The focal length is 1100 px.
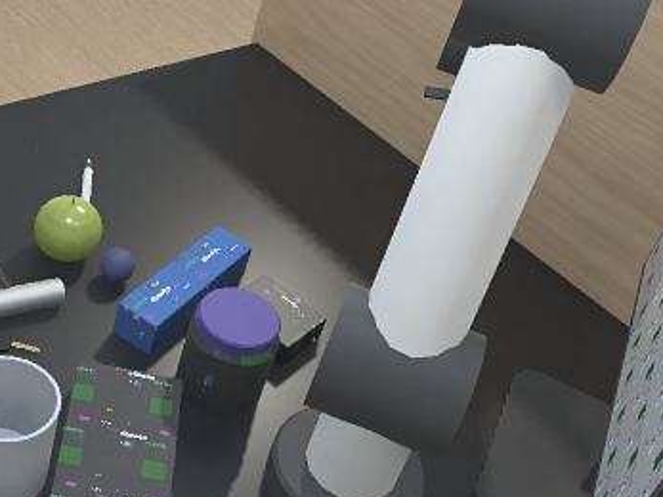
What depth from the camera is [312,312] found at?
1.14m

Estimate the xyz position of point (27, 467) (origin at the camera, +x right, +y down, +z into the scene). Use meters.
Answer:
(-0.241, 0.174, 0.863)

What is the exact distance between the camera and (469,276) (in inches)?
33.41

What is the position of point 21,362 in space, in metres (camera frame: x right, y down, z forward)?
(-0.255, 0.094, 0.894)

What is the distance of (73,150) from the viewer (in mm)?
1284

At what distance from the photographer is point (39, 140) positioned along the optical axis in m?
1.28

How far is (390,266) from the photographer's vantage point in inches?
34.24

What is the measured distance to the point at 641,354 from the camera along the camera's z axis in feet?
3.40

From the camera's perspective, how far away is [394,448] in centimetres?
92.1

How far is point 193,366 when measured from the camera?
100.5 centimetres

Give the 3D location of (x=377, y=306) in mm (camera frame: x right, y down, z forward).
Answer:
(36, 46, 878)

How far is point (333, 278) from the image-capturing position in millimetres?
1240
